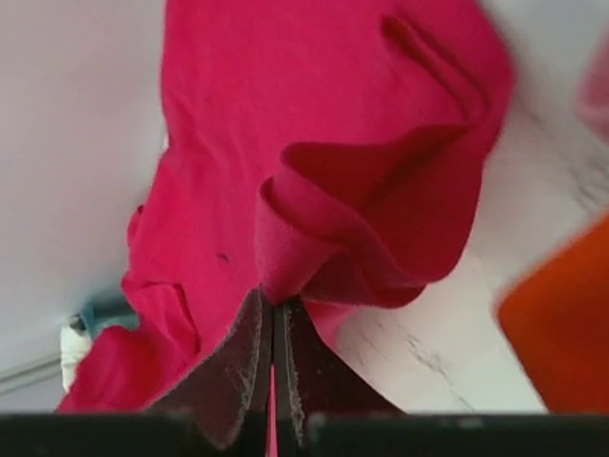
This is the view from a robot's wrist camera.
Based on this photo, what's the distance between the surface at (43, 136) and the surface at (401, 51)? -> ~12.2 inches
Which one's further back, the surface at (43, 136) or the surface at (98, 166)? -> The surface at (98, 166)
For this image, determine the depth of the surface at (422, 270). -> ~5.9 inches
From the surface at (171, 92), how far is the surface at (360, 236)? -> ~9.9 inches
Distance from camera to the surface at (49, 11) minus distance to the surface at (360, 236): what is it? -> ~6.9 inches
